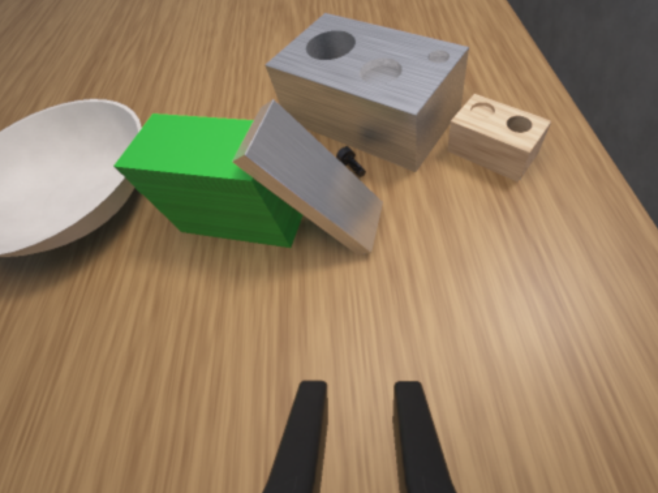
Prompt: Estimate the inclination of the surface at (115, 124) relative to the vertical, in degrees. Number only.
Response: 35

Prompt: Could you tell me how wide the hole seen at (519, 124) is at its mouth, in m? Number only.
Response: 0.02

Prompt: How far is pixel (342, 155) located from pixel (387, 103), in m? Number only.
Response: 0.06

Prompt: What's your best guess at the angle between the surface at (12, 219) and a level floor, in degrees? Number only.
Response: 37

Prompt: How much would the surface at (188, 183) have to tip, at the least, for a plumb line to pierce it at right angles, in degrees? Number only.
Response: 90

